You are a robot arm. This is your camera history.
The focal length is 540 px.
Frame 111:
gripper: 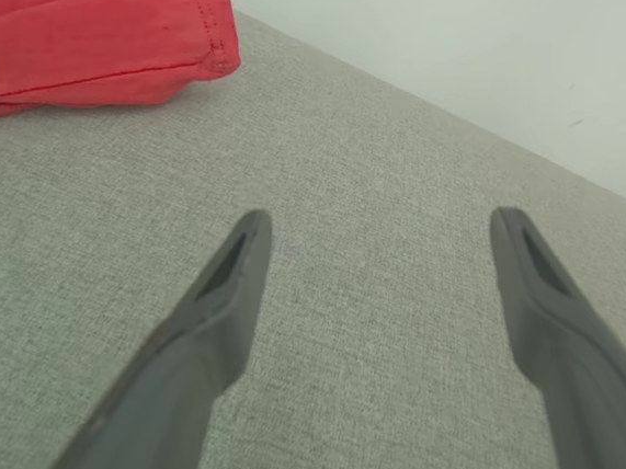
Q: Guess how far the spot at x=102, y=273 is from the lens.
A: About 8.5 in
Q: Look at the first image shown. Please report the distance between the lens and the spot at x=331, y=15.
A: About 24.0 in
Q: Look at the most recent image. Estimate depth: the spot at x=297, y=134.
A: About 12.8 in
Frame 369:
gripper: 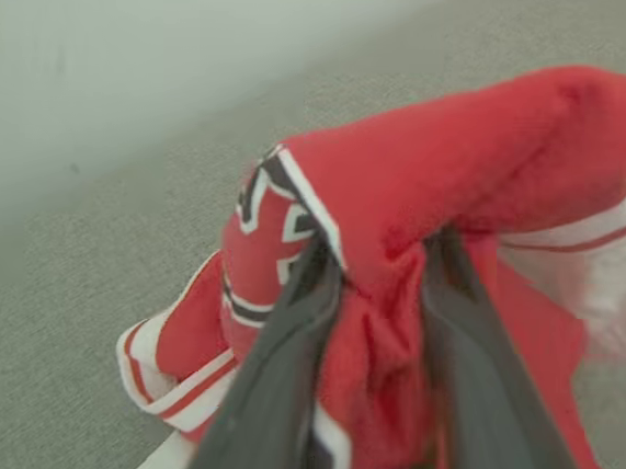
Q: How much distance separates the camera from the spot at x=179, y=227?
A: About 12.4 in
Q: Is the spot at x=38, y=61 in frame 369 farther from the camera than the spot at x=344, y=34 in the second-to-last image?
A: No
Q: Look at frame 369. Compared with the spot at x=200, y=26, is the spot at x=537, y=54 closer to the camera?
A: Yes
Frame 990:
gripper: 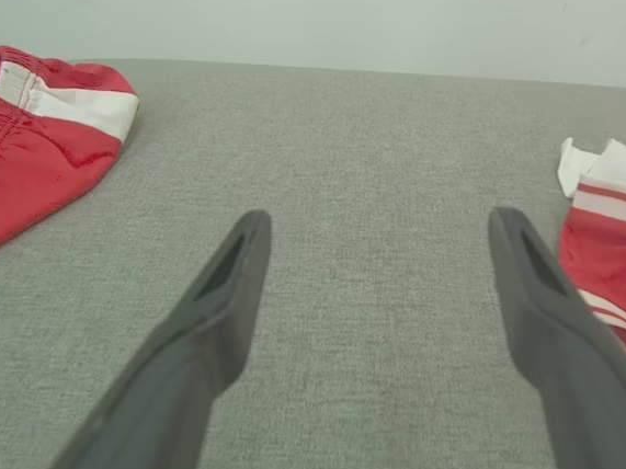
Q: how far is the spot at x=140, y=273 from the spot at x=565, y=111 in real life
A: About 12.7 in
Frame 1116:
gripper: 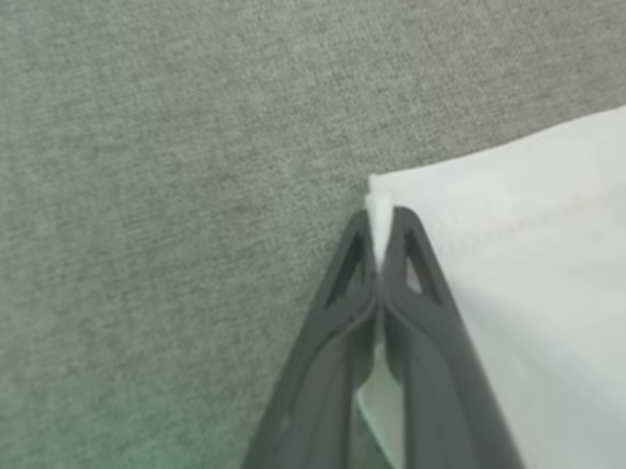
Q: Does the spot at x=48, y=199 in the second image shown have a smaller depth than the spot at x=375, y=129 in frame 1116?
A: No
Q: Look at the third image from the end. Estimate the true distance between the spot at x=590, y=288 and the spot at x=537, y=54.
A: About 11.8 in
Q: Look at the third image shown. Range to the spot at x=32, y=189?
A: About 11.6 in
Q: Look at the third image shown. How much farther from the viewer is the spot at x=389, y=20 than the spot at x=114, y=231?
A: About 13.3 in
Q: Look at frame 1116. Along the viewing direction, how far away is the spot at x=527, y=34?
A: About 4.6 in
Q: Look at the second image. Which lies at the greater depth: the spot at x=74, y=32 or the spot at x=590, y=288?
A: The spot at x=74, y=32
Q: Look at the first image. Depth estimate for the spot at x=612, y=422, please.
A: About 2.5 in
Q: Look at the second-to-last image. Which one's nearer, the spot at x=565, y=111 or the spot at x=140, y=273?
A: The spot at x=140, y=273
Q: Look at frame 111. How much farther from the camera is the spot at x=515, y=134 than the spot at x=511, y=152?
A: About 7.8 in
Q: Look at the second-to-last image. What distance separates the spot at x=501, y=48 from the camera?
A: About 24.3 in
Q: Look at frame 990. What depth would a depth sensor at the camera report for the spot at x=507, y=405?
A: About 7.8 in
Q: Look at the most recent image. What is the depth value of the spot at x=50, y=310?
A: About 4.0 in
